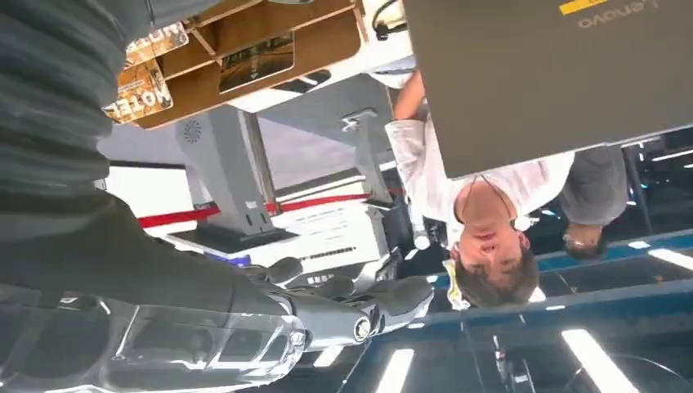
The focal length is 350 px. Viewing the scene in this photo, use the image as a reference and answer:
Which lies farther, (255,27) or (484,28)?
(484,28)

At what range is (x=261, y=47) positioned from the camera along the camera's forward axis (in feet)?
0.75

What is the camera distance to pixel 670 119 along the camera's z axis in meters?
0.27

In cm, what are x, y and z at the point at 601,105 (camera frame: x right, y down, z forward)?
(21.0, -7.7, 28.8)

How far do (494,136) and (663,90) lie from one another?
12.9cm

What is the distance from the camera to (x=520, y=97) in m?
0.31

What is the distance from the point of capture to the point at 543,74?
1.028 feet

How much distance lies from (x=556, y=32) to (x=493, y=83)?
0.07 metres

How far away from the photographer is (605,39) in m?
0.30

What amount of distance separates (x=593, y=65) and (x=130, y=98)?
1.220 ft

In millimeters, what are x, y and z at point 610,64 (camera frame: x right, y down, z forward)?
(223, -114, 296)

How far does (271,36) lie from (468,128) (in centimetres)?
18.9

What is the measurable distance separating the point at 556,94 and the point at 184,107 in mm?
308

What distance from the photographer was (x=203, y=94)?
26.5cm

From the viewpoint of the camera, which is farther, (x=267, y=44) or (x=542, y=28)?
(x=542, y=28)

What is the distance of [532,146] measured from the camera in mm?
295

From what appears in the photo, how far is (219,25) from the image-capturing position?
0.23 m

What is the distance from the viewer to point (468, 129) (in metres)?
0.32

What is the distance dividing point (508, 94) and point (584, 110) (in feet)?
0.20

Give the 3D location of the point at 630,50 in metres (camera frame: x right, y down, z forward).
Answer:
(0.238, -0.125, 0.294)
